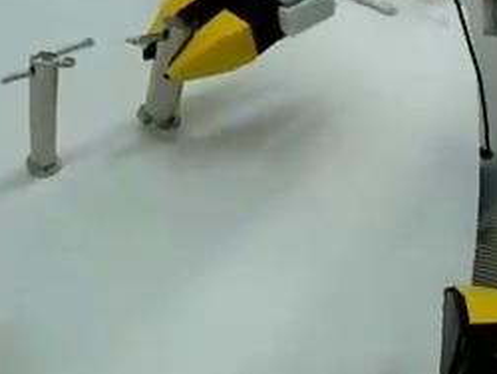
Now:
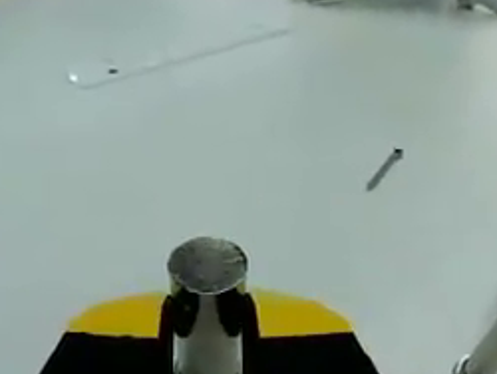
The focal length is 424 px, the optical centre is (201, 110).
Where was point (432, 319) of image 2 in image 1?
hidden
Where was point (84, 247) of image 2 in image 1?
out of view
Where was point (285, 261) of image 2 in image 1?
out of view
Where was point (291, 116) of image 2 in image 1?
[31, 14]
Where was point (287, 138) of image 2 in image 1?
[17, 26]
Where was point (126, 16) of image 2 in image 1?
out of view
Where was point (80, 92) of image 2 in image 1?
out of view
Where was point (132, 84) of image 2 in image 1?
out of view
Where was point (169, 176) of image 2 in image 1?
out of view
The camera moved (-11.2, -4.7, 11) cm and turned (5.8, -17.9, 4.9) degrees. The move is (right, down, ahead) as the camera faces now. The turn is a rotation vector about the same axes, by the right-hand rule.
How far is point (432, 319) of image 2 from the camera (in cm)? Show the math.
In image 1: hidden, so can't triangulate
Depth ≈ 14.4 cm
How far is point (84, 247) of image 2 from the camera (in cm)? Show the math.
In image 1: out of view, so can't triangulate
Depth ≈ 19.0 cm
